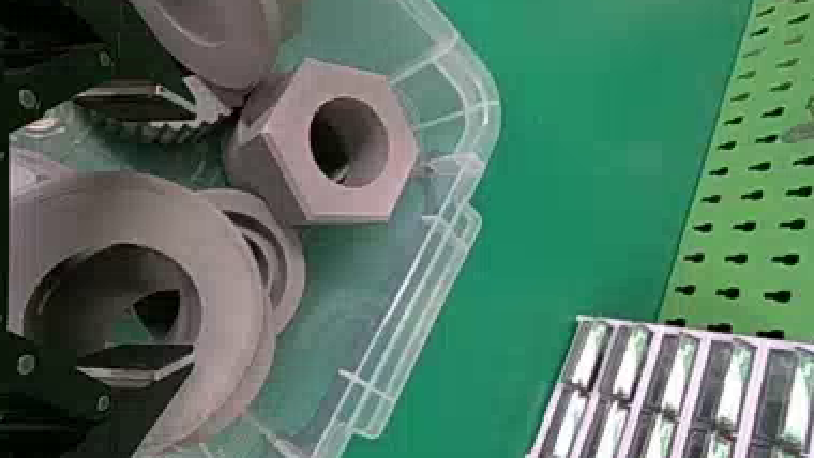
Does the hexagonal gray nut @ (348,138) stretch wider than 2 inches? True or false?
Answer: true
